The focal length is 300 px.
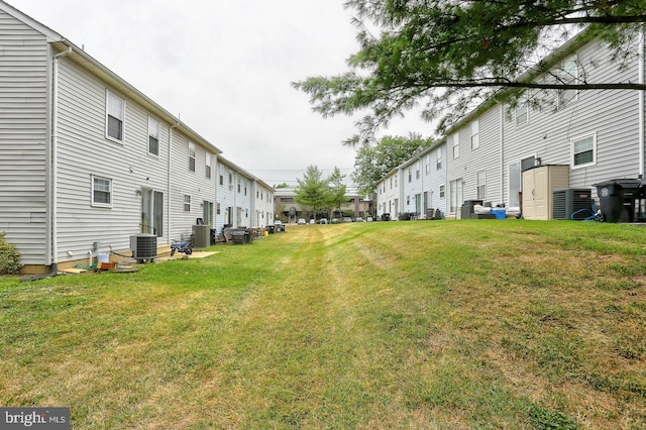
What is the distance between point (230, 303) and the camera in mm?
4828

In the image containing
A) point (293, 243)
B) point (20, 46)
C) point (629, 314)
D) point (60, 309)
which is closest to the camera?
point (629, 314)

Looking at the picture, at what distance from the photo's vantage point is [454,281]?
4418mm

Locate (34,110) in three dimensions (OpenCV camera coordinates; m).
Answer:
(-6.60, -2.39, 6.81)

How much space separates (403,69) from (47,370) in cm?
490

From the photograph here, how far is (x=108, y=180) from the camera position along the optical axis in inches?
346

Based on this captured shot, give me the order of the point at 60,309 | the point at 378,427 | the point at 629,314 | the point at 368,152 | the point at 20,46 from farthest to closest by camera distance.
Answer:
the point at 368,152, the point at 20,46, the point at 60,309, the point at 629,314, the point at 378,427

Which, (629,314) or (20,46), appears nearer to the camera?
(629,314)

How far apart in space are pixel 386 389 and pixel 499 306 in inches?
75.0

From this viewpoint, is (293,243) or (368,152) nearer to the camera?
(293,243)

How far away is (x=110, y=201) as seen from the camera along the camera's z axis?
880 cm

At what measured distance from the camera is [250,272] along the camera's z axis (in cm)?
739

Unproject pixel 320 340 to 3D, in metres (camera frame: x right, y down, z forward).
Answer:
(-0.03, 1.44, 3.40)

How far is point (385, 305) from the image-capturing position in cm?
423

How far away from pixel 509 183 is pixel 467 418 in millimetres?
13034

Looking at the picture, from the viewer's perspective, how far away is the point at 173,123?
1244 centimetres

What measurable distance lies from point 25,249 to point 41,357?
17.6 ft

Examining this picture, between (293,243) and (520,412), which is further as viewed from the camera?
(293,243)

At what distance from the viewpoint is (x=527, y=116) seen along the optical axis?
11.6m

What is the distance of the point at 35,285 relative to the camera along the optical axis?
5.53 m

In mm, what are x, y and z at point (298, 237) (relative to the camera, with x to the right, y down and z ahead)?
(-1601, 1470, 19250)

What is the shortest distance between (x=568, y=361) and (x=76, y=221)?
9657mm

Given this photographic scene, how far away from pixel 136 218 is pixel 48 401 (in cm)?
888
